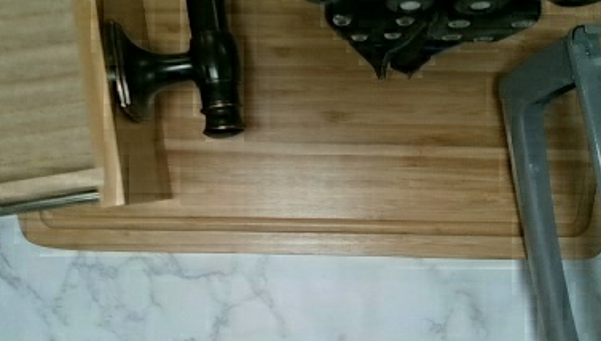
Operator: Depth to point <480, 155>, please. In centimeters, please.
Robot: 33.3
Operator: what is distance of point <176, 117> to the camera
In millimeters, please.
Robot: 338
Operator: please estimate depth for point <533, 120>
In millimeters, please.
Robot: 306
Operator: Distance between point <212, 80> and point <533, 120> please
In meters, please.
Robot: 0.196
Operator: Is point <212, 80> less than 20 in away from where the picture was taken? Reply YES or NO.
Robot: YES
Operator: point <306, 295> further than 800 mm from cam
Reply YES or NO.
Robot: NO
